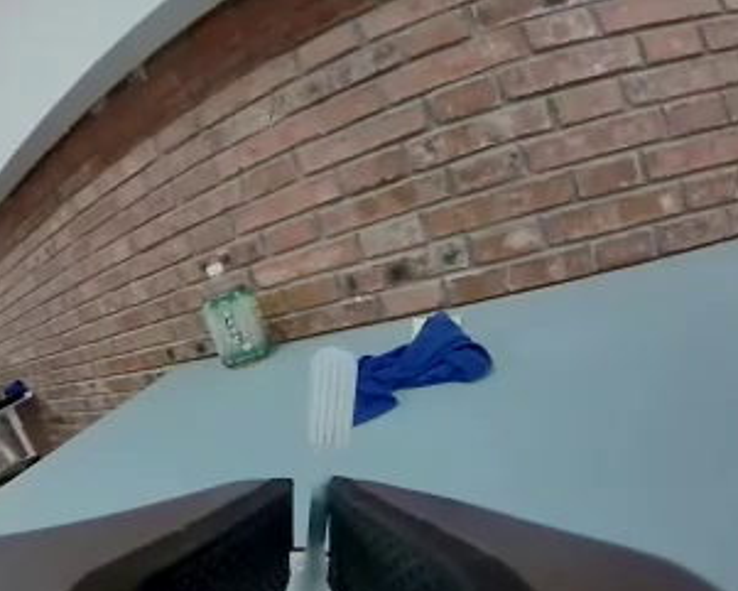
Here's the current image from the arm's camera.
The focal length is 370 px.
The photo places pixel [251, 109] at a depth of 642 mm.
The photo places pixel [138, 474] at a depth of 385 mm.
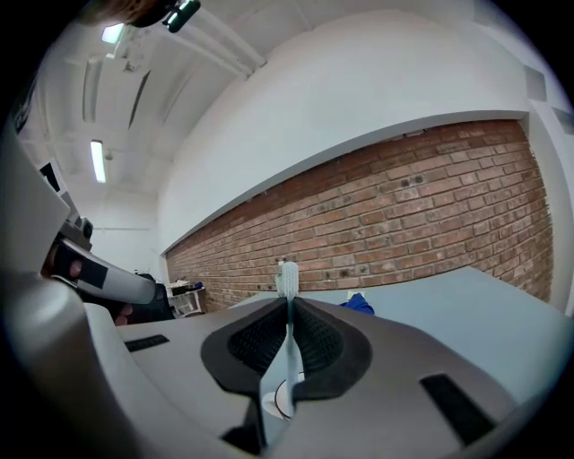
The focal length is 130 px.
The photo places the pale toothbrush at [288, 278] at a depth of 107 mm.
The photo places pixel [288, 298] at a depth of 104 mm.
